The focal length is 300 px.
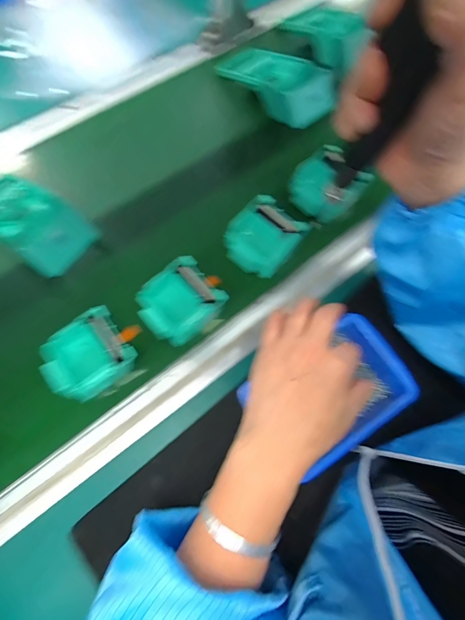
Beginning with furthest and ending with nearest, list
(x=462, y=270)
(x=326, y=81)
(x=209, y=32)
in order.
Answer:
1. (x=209, y=32)
2. (x=326, y=81)
3. (x=462, y=270)

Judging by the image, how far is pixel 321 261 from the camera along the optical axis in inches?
16.54

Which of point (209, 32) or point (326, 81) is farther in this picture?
point (209, 32)

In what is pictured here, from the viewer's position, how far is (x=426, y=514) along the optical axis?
0.21 m

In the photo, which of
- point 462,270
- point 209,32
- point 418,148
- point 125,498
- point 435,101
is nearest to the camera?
point 435,101

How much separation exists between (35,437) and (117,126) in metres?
0.55

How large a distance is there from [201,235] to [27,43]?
1.452 ft

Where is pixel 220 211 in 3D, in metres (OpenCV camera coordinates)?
(-0.023, -0.191, 0.588)

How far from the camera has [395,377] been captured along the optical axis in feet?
0.97

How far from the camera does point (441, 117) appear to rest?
17.4 centimetres

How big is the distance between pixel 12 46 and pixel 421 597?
33.80 inches

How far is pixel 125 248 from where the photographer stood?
63.2 centimetres

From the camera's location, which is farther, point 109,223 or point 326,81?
point 109,223

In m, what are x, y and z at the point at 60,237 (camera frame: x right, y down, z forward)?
(-0.204, -0.086, 0.359)

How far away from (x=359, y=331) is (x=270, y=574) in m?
0.23

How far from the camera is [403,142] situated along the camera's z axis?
0.667 ft

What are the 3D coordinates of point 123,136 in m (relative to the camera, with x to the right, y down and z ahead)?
(-0.202, -0.321, 0.562)

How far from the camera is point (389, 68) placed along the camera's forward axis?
7.00 inches

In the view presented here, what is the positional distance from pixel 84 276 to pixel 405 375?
57.8 centimetres

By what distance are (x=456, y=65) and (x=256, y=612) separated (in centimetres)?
34.1

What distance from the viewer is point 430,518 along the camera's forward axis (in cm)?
20.6

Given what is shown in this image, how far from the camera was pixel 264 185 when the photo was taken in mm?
522

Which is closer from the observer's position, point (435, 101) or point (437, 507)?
point (435, 101)
